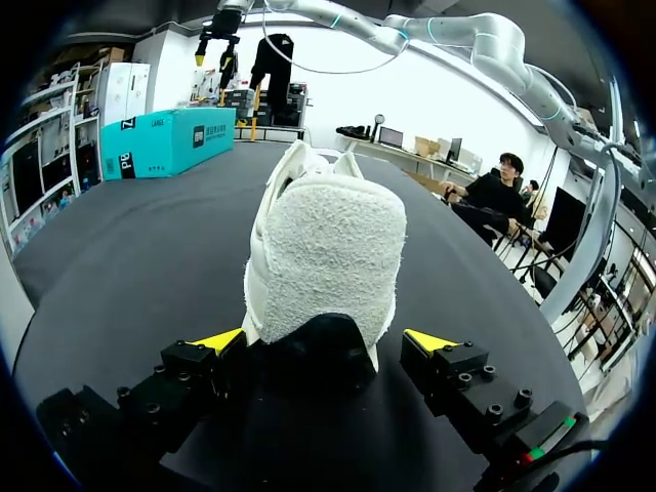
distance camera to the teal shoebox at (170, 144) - 0.32 metres
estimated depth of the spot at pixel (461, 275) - 0.25 metres
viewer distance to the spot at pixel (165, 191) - 0.31 metres
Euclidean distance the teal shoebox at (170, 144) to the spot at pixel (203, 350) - 0.46 metres
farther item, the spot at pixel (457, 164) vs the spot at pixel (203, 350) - the spot at pixel (457, 164)
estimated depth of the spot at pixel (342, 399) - 0.11 metres
